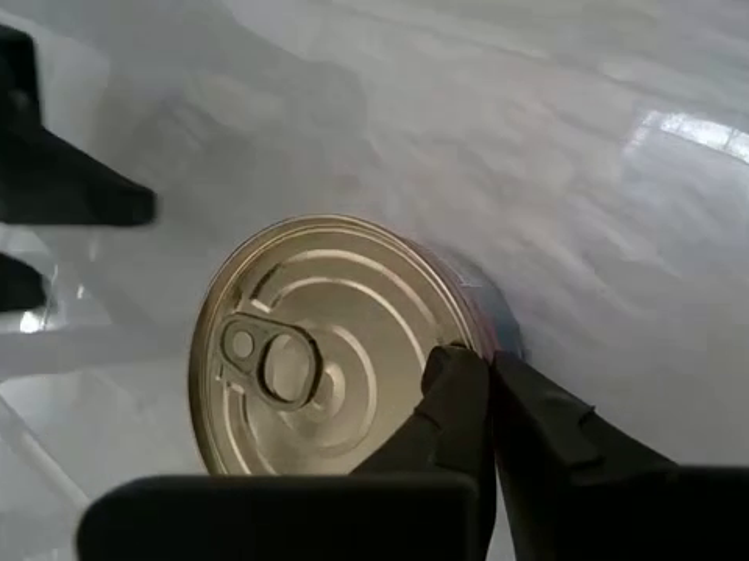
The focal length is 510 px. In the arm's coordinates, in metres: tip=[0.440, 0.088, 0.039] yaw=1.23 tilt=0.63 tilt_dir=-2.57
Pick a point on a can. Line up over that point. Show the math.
Can: at (336, 301)
Where the gripper would land: (540, 350)
Gap right in the image ≈ -0.037 m
Gap up in the image ≈ 0.014 m
Image right, in the arm's axes = (cos(yaw), sin(yaw)) = (cos(1.23), sin(1.23)) = (0.334, 0.942)
Image up, in the arm's axes = (-sin(yaw), cos(yaw)) = (-0.942, 0.334)
Move = gap right × image right + gap up × image up = -0.037 × (0.334, 0.942) + 0.014 × (-0.942, 0.334) = (-0.026, -0.030) m
Target = tip + move = (0.440, 0.088) + (-0.026, -0.030) = (0.414, 0.058) m
Length of the move = √((-0.026)² + (-0.030)²) = 0.040 m
Lined up to begin with (within 0.02 m)? 0.040 ≥ 0.02, so no
